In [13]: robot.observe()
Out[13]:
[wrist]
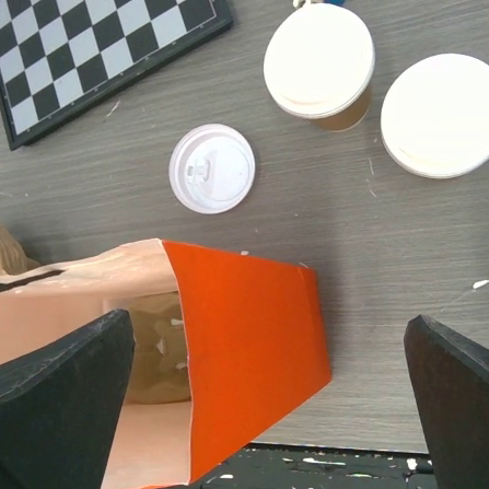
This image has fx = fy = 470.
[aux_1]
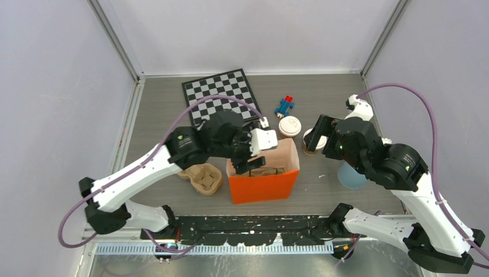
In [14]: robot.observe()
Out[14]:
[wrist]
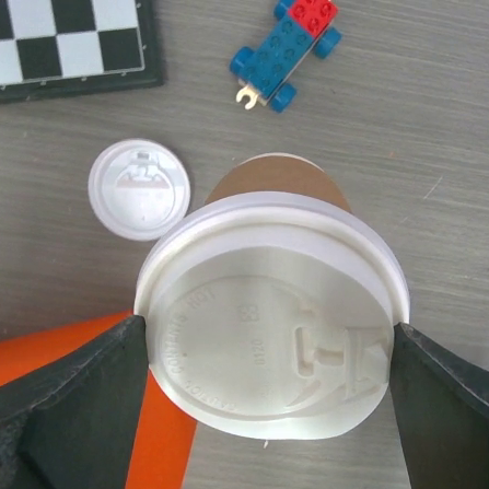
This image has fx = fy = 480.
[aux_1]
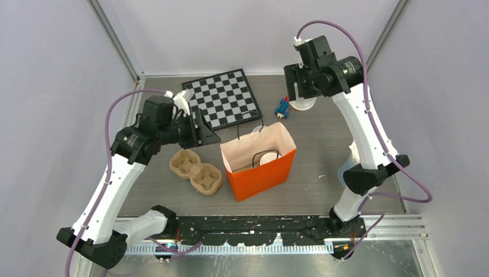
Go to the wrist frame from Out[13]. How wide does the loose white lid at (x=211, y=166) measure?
The loose white lid at (x=211, y=166) measures 0.093 meters across.
